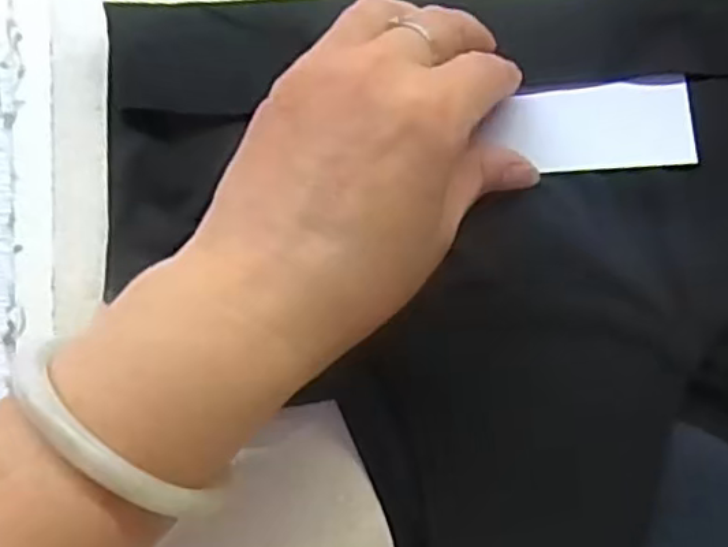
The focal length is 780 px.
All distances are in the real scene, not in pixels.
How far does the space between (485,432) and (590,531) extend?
0.054 meters

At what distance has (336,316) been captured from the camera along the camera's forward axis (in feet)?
0.763

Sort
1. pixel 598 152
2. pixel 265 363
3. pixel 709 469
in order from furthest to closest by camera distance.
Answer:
pixel 598 152
pixel 709 469
pixel 265 363

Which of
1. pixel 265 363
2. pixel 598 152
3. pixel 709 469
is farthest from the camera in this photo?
pixel 598 152

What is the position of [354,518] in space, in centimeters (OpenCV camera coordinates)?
(-0.3, 9.2, 28.8)

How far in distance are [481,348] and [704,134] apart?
127 millimetres

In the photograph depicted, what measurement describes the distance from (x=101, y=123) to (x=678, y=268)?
23.2 centimetres

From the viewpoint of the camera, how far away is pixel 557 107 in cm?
31.2

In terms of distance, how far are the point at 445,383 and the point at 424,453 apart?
27 mm

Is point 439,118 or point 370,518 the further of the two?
point 370,518

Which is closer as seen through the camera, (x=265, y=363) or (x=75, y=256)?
(x=265, y=363)

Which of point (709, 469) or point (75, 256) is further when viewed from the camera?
point (75, 256)

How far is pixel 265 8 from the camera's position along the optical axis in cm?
33.6

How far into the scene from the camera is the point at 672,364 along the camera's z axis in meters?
0.284

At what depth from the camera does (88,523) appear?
21.0cm

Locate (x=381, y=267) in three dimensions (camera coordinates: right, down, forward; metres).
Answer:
(0.006, -0.001, 0.237)

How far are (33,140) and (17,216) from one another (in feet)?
0.102

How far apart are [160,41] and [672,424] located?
245mm

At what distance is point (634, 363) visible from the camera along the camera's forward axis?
0.287 meters

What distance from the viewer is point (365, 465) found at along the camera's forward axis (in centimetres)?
28.9

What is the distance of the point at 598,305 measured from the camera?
29.5 cm

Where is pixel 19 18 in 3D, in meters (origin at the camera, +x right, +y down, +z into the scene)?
(-0.132, -0.098, 0.344)

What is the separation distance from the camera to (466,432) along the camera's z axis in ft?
0.946
